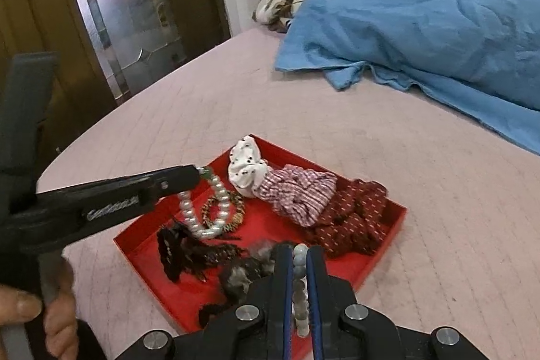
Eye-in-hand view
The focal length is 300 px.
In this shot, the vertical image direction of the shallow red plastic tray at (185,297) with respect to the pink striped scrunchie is down.
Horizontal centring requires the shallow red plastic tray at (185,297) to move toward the right.
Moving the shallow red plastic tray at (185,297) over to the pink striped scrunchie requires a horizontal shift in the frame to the right.
